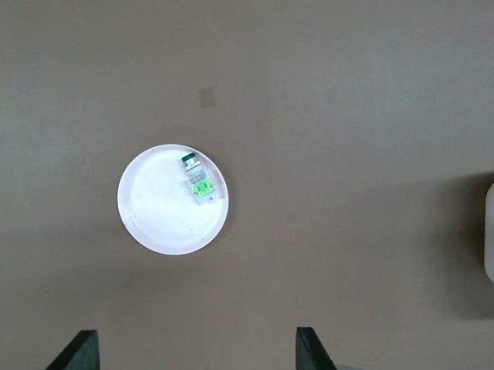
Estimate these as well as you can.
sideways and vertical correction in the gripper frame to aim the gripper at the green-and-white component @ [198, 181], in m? 0.025 to the left, 0.073 up
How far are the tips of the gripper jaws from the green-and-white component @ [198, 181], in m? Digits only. 0.384
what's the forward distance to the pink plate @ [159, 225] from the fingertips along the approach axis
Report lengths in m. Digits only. 0.410
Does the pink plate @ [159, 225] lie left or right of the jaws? left
